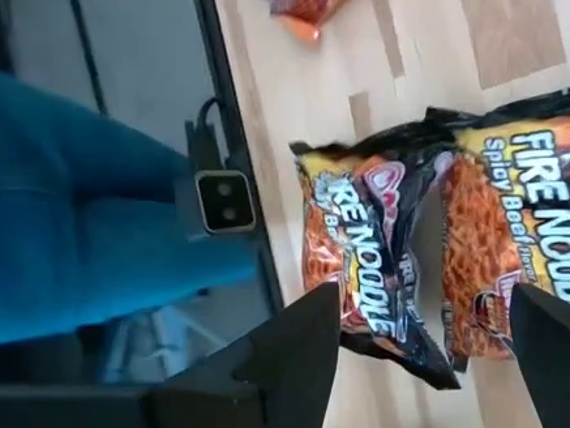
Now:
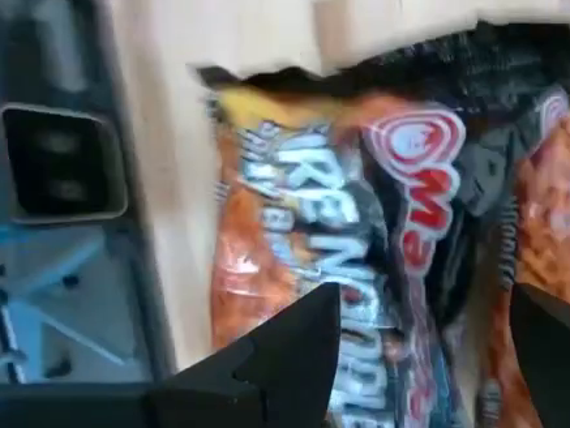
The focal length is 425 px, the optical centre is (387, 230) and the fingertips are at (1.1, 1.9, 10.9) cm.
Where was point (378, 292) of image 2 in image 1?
[380, 253]
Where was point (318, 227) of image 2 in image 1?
[350, 223]
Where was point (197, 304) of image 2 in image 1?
[295, 271]
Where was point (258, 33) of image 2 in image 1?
[322, 121]
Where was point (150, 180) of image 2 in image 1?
[267, 205]
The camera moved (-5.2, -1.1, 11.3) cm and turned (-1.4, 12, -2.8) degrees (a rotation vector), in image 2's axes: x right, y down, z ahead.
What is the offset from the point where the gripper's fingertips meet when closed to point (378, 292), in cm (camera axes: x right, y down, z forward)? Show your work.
Match in image 1: (380, 253)
Lens distortion: small
Corrected for the turn = (380, 253) rotated by (1.4, -12, 2.8) degrees = (289, 240)
Shift in x = 289 - 378 = -89 px
Pixels from centre = 289 - 387 = -98 px
Depth = (focal length * move right - pixels from centre * move ahead) / shift = (425 * (-5.2) - (-98) * 11.3) / (-89) = (-2210 - (-1107.4)) / (-89) = -1102.6 / (-89) = 12.4 cm
Right of the camera = (x - centre x) * depth / focal length = (378 - 387) * 12.4 / 425 = -0.3 cm
Down from the camera = (y - centre y) * depth / focal length = (292 - 230) * 12.4 / 425 = 1.8 cm
From the fingertips = (right, down, depth) - fingertips = (-0.3, 1.8, 12.4) - (1.1, 1.9, 10.9) = (-1.4, -0.1, 1.5) cm
Would the fingertips close on that exact spot? maybe
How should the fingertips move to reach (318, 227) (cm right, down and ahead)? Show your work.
Match in image 1: (350, 223)
Lens distortion: small
Corrected for the turn = (350, 223) rotated by (1.4, -12, 2.8) degrees = (258, 208)
Shift in x = 258 - 318 = -60 px
Pixels from centre = 258 - 387 = -129 px
Depth = (focal length * move right - pixels from centre * move ahead) / shift = (425 * (-5.2) - (-129) * 11.3) / (-60) = (-2210 - (-1457.7)) / (-60) = -752.3 / (-60) = 12.5 cm
Right of the camera = (x - centre x) * depth / focal length = (318 - 387) * 12.5 / 425 = -2.0 cm
Down from the camera = (y - centre y) * depth / focal length = (227 - 230) * 12.5 / 425 = -0.1 cm
From the fingertips = (right, down, depth) - fingertips = (-2.0, -0.1, 12.5) - (1.1, 1.9, 10.9) = (-3.1, -2.0, 1.6) cm
Would the fingertips close on that exact spot? no
